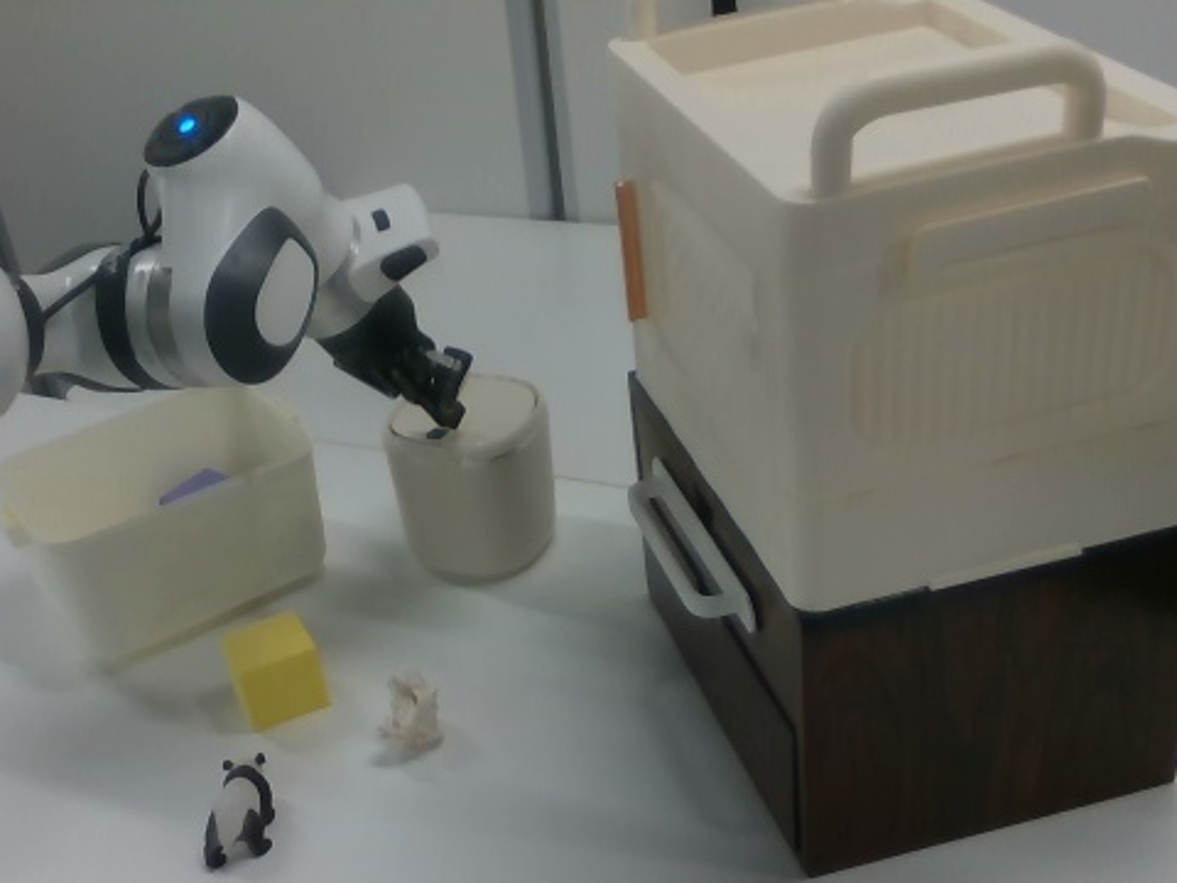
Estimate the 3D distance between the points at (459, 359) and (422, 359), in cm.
2.8
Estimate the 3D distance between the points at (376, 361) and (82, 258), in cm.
22.3
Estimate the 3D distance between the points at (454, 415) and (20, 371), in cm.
47.5
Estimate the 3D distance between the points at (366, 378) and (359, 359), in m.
0.10
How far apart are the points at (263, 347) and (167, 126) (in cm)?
15.6
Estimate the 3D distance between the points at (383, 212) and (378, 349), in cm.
10.0
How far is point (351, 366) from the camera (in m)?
1.10
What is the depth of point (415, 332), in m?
1.11
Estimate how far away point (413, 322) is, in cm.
110.3
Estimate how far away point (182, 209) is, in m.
0.93
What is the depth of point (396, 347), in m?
1.09
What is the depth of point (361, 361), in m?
1.10
